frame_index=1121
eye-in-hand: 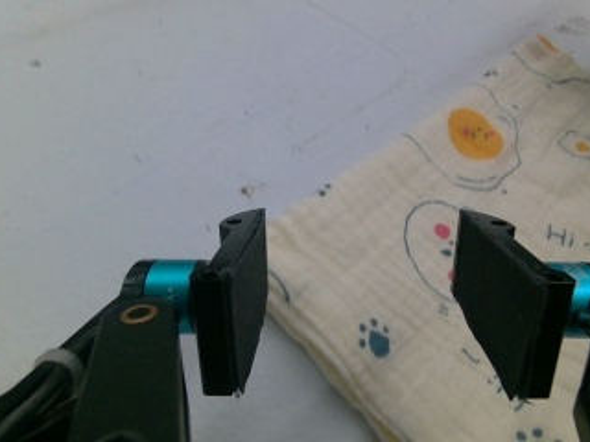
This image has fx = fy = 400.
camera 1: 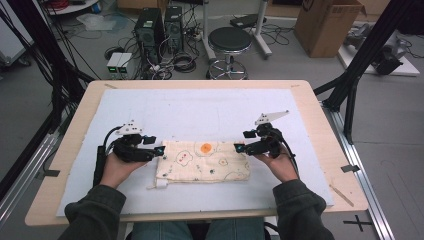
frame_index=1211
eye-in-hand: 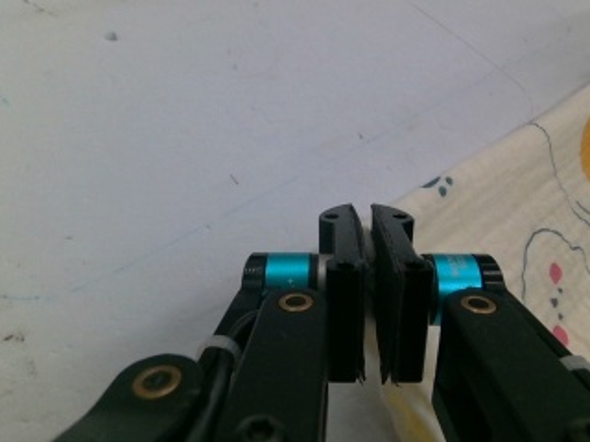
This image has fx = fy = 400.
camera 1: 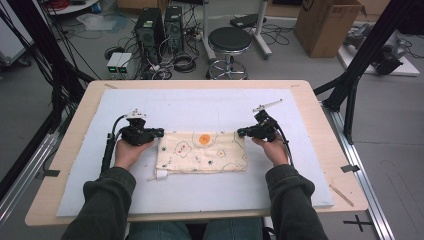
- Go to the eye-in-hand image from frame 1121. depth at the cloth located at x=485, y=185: 8.5 inches
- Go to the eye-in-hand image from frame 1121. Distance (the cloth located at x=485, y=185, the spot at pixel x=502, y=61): 4.6 inches
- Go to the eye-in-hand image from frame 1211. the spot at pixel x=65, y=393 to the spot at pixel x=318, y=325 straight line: 3.4 inches
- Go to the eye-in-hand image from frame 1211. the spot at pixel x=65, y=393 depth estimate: 4.4 inches
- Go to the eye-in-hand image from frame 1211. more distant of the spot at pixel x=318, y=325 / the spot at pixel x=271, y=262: the spot at pixel x=271, y=262
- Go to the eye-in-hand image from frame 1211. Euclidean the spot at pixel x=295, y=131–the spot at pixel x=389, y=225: 3.9 inches
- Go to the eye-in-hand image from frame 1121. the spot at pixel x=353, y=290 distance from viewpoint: 6.8 inches
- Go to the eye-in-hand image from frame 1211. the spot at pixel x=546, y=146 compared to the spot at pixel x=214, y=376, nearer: the spot at pixel x=214, y=376
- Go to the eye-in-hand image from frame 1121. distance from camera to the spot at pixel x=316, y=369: 6.0 inches
